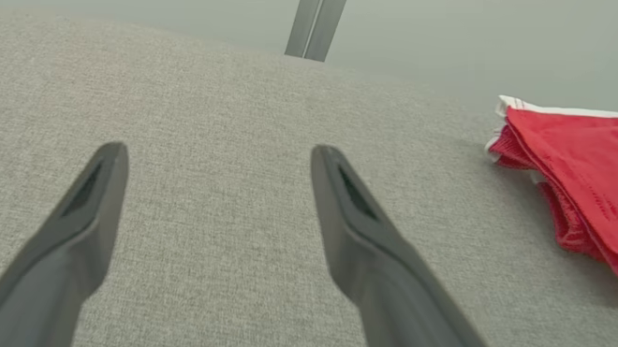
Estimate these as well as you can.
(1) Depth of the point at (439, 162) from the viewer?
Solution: 36.9 centimeters
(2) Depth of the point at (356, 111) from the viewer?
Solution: 40.0 centimeters
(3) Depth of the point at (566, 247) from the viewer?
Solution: 32.3 centimeters
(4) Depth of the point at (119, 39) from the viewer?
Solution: 40.5 centimeters
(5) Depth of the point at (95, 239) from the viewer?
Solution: 7.6 centimeters
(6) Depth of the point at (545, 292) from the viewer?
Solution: 29.3 centimeters
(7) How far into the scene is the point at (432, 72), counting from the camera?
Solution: 84.7 centimeters
